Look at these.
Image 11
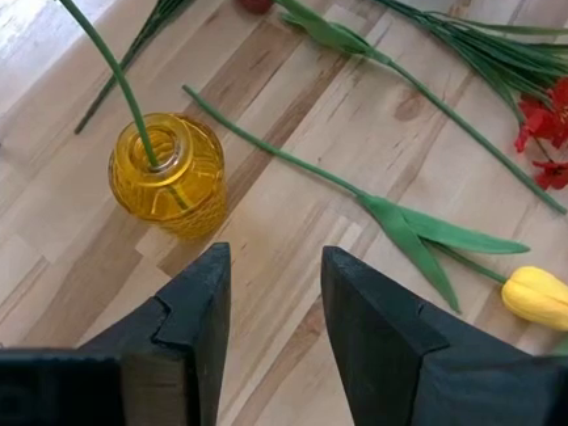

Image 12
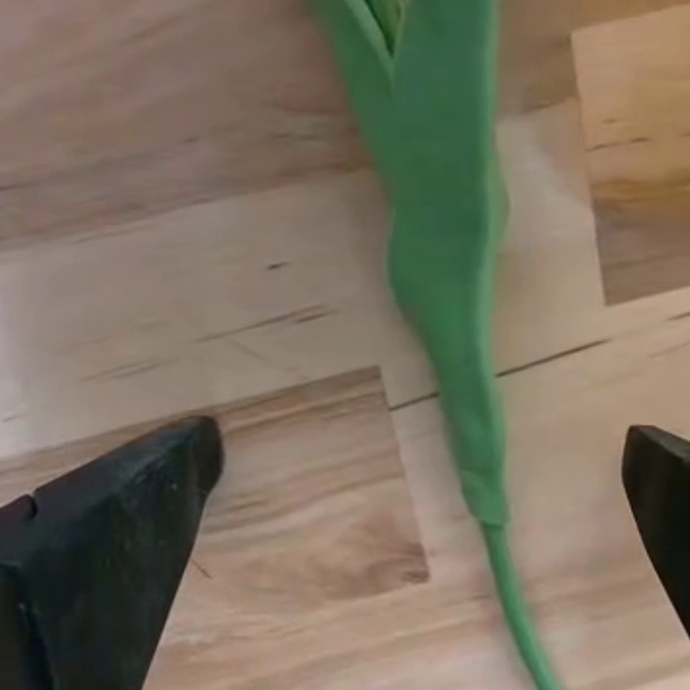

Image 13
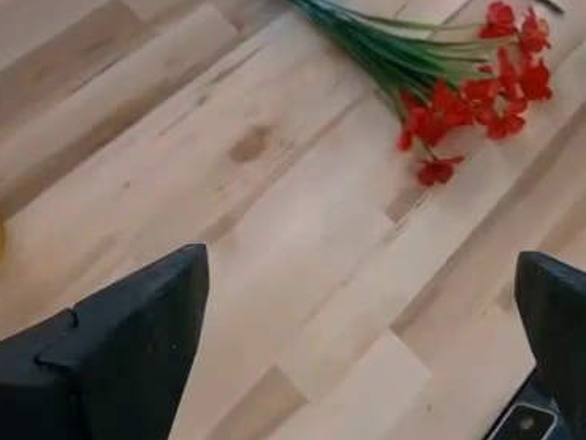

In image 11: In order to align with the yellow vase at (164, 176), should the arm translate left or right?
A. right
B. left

B

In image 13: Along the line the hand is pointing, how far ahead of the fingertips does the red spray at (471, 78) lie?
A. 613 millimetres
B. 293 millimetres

B

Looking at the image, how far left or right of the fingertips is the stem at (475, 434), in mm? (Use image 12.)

6 millimetres to the right

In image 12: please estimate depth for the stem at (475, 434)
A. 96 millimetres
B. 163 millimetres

A

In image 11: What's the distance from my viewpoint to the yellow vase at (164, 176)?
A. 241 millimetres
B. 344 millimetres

A

